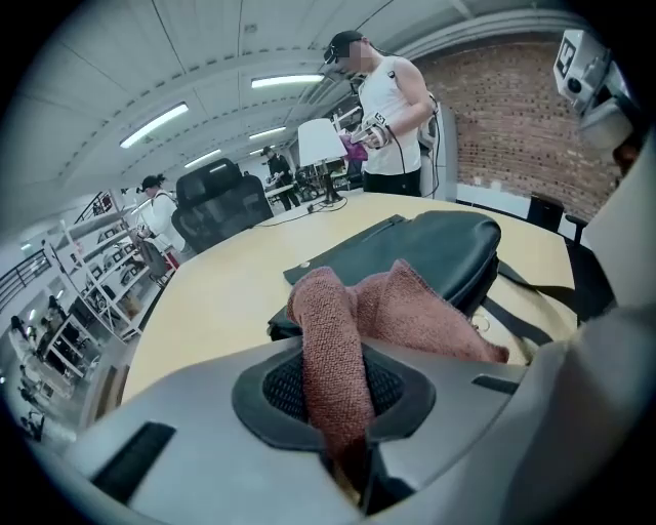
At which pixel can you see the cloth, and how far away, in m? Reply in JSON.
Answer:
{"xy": [343, 338], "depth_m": 0.081}

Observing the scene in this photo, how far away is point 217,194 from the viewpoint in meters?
0.68

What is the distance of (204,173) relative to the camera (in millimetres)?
617

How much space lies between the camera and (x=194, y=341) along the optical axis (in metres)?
0.21

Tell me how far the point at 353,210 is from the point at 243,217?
604mm

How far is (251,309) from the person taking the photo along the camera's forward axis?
0.839ft

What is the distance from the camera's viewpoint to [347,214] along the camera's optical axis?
514mm

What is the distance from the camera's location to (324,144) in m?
0.55

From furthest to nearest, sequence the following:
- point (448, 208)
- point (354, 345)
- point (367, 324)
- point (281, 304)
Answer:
1. point (448, 208)
2. point (281, 304)
3. point (367, 324)
4. point (354, 345)

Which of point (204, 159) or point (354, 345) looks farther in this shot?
point (204, 159)

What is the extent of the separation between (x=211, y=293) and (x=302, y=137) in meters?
0.66

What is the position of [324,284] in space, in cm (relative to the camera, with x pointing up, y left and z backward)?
(-1.6, 0.3, -10.3)

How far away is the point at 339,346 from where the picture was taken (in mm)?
77

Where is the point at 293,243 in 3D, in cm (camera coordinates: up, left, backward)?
(4.9, 10.0, -43.5)

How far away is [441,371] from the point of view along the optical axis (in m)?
0.05

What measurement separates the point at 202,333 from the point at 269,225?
54.2 cm

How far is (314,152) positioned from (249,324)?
25.32 inches

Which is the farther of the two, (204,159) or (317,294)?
(204,159)

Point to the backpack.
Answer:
(441, 241)
